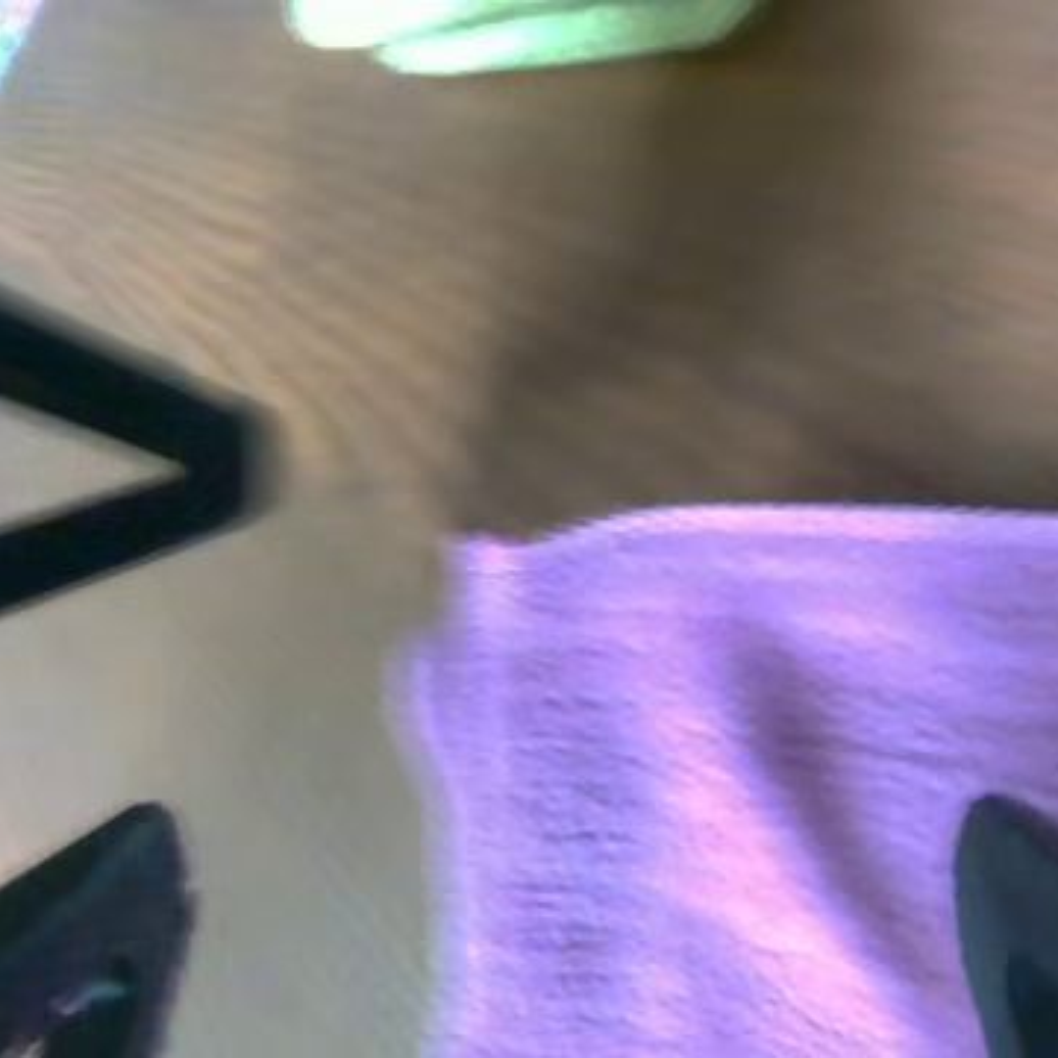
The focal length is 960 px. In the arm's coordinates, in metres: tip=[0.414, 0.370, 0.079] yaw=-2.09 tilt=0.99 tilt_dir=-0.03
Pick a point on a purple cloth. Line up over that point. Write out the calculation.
Purple cloth: at (733, 692)
Spot straight below the gripper: (847, 898)
Gap right in the image ~ -0.013 m
Gap up in the image ~ 0.035 m
Image right, in the arm's axes = (cos(yaw), sin(yaw)) = (cos(-2.09), sin(-2.09)) = (-0.496, -0.868)
Image up, in the arm's axes = (-sin(yaw), cos(yaw)) = (0.868, -0.496)
Move = gap right * image right + gap up * image up = -0.013 * (-0.496, -0.868) + 0.035 * (0.868, -0.496) = (0.037, -0.006) m
New position = tip + move = (0.414, 0.370) + (0.037, -0.006) = (0.451, 0.364) m
Length of the move = sqrt(0.037**2 + (-0.006)**2) = 0.037 m
Already lined up (within 0.02 m)? 0.037 >= 0.02, so no
